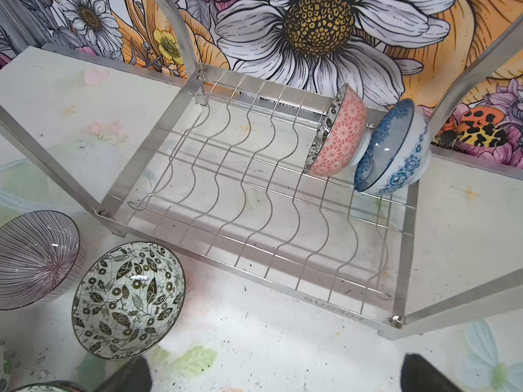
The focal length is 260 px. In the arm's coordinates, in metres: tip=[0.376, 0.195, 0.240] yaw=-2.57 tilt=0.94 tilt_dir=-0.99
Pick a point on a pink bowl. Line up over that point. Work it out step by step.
Pink bowl: at (340, 146)
Spot straight below the gripper: (273, 365)
Offset right in the picture ≈ 0.078 m
Offset up in the picture ≈ 0.212 m
Picture right, in the arm's axes = (cos(yaw), sin(yaw)) = (cos(-2.57), sin(-2.57)) = (-0.841, -0.541)
Picture up, in the arm's axes = (-sin(yaw), cos(yaw)) = (0.541, -0.841)
Move = offset right · picture right + offset up · picture up = 0.078 · (-0.841, -0.541) + 0.212 · (0.541, -0.841) = (0.049, -0.220) m
New position = tip + move = (0.376, 0.195) + (0.049, -0.220) = (0.425, -0.025) m
Length of the move = √(0.049² + (-0.220)²) = 0.225 m
Lined up before moving (within 0.02 m)? 0.225 ≥ 0.02, so no
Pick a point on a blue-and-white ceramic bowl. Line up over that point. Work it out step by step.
Blue-and-white ceramic bowl: at (394, 162)
Spot straight below the gripper: (273, 365)
Offset right in the picture ≈ 0.132 m
Offset up in the picture ≈ 0.184 m
Picture right, in the arm's axes = (cos(yaw), sin(yaw)) = (cos(-2.57), sin(-2.57)) = (-0.841, -0.541)
Picture up, in the arm's axes = (-sin(yaw), cos(yaw)) = (0.541, -0.841)
Move = offset right · picture right + offset up · picture up = 0.132 · (-0.841, -0.541) + 0.184 · (0.541, -0.841) = (-0.011, -0.226) m
New position = tip + move = (0.376, 0.195) + (-0.011, -0.226) = (0.365, -0.031) m
Length of the move = √((-0.011)² + (-0.226)²) = 0.226 m
Lined up before moving (within 0.02 m)? 0.226 ≥ 0.02, so no
